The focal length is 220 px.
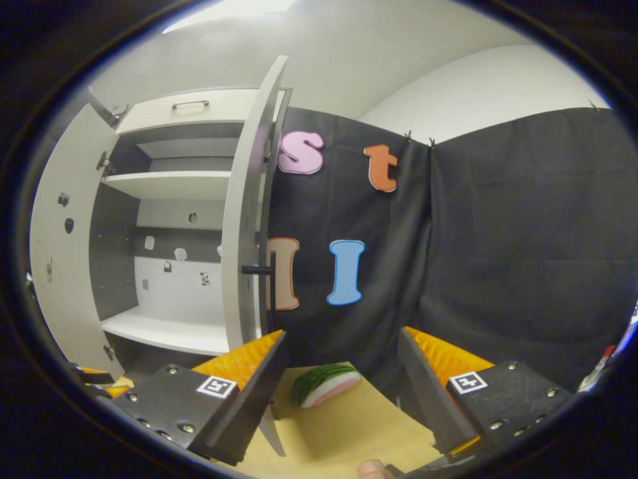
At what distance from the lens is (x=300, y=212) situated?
2.681 ft

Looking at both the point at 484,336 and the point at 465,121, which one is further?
the point at 465,121

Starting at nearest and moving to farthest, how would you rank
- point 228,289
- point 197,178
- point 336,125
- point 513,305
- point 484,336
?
point 228,289 < point 197,178 < point 513,305 < point 484,336 < point 336,125

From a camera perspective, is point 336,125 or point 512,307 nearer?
point 512,307

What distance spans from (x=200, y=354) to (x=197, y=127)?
71.3 centimetres

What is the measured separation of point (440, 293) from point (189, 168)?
1166mm

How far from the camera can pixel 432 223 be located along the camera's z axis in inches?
36.93

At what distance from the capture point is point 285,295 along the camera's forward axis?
0.777 meters

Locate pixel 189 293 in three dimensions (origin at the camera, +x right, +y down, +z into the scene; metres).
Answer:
(-0.449, 0.204, 0.615)

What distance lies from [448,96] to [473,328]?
5.558ft

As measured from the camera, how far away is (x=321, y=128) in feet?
2.840

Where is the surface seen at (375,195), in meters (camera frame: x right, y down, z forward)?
(0.247, -0.218, 0.896)

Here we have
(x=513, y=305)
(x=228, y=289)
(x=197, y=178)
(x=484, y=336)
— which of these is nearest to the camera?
(x=228, y=289)

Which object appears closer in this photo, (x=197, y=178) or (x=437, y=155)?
(x=197, y=178)

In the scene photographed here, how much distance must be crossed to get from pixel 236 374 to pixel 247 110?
0.569 m

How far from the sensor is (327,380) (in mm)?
545

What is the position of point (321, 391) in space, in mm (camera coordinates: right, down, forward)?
(-8, 533, 508)

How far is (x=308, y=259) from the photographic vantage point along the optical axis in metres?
0.813

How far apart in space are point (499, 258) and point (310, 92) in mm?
2383

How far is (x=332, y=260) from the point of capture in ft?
2.752

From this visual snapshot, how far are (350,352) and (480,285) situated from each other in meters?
0.651

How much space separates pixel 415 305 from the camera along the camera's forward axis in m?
0.912

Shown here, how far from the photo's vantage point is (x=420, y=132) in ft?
4.226
